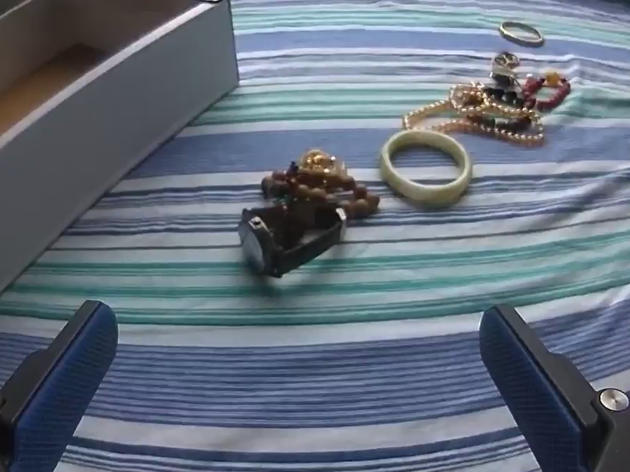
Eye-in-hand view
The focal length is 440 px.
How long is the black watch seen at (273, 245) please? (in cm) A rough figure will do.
7 centimetres
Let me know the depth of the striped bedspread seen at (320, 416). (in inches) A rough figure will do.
8 inches
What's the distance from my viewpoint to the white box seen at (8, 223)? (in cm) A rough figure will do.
26 centimetres
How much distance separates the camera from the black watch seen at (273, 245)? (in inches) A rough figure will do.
10 inches
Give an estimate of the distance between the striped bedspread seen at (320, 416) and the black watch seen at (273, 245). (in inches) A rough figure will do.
4 inches
